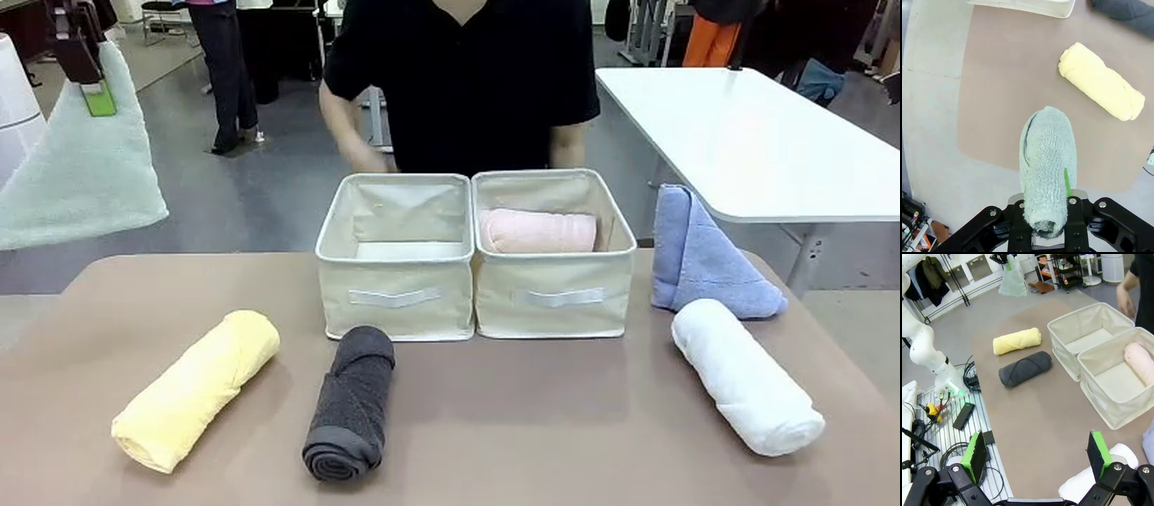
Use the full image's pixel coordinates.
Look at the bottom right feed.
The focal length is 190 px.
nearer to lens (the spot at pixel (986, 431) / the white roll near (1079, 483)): The white roll near (1079, 483).
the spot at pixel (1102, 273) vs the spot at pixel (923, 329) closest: The spot at pixel (923, 329).
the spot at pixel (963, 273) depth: 3.47 m.
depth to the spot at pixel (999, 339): 0.87 m.
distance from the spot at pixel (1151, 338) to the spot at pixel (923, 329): 0.95 m.
